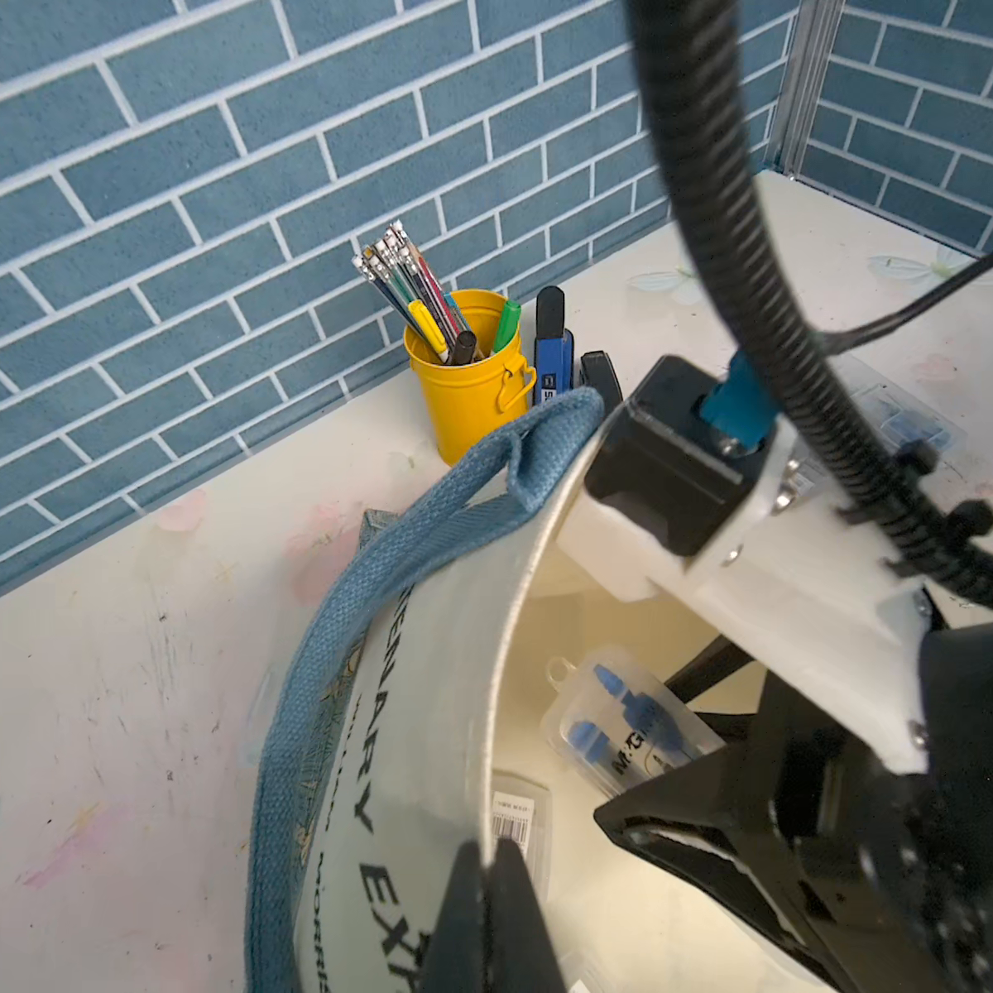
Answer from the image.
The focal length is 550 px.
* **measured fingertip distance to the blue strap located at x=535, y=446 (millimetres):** 80
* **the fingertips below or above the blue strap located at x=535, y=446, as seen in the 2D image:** below
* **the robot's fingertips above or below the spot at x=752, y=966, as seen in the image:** above
